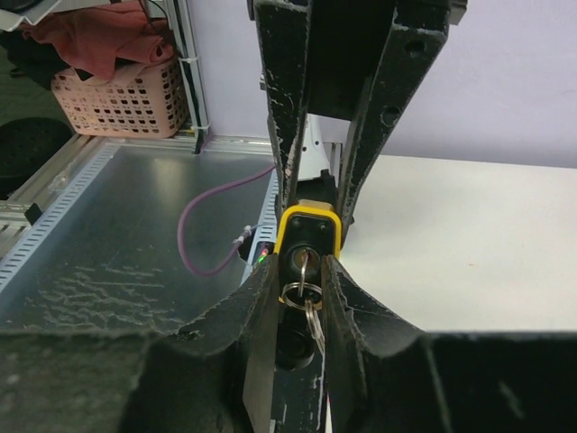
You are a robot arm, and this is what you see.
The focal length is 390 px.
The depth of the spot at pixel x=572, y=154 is 76.7 cm.
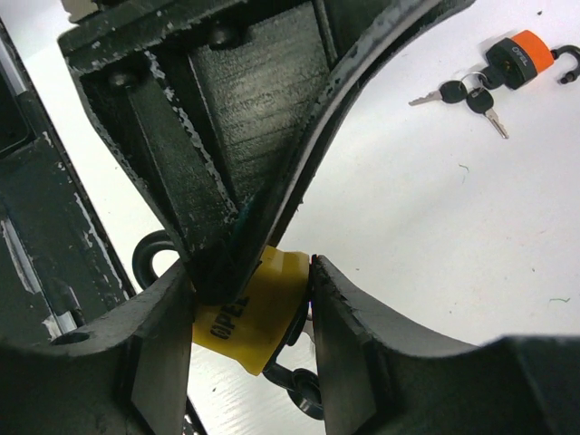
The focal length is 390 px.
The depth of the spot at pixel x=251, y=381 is 31.1 cm.
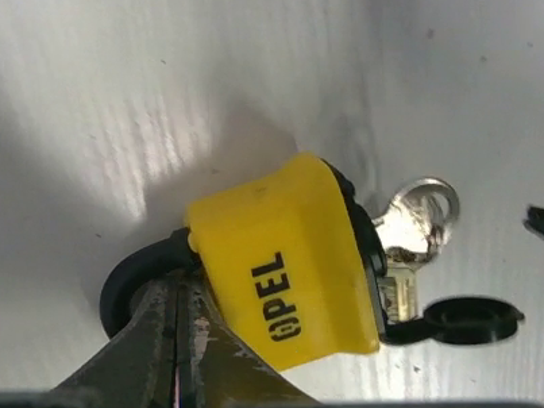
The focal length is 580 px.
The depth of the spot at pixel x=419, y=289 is 19.0 cm.
